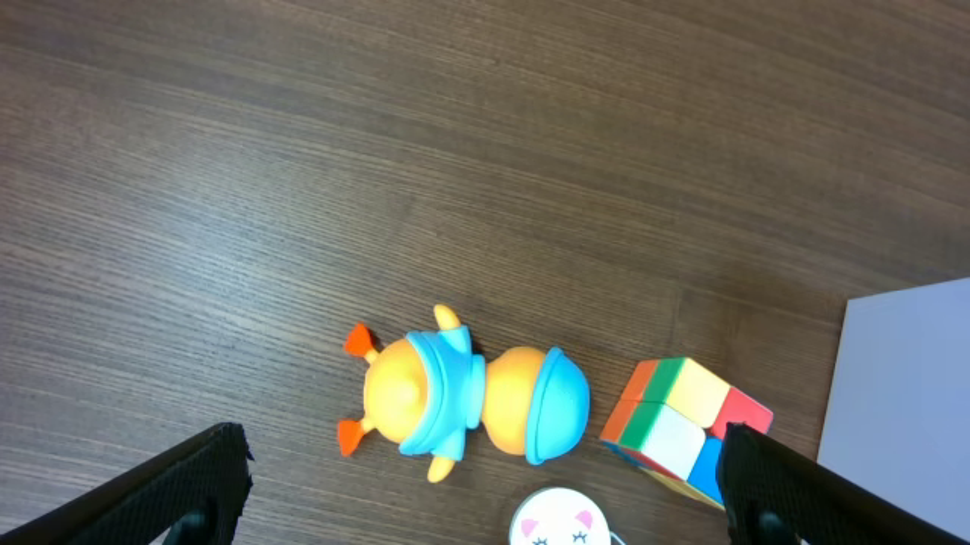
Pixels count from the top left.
**Question:** Measured from the camera, what are the coordinates of the toy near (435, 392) along x right, y down, z forward? Please use cm.
**Answer:** (-2.1, 5.1, 20.9)

